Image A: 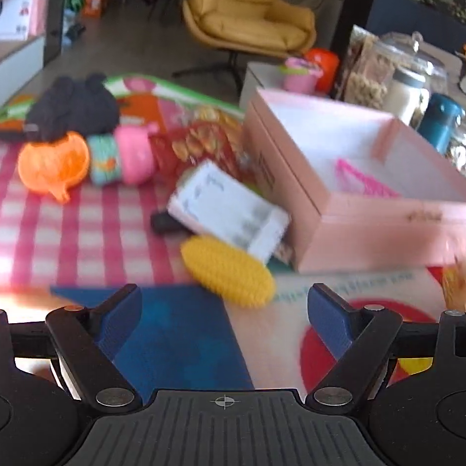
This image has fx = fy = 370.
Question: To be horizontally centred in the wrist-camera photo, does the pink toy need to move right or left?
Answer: right

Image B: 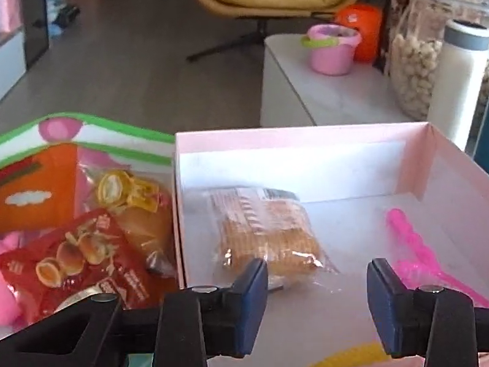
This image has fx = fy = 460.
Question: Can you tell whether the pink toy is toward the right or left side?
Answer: right

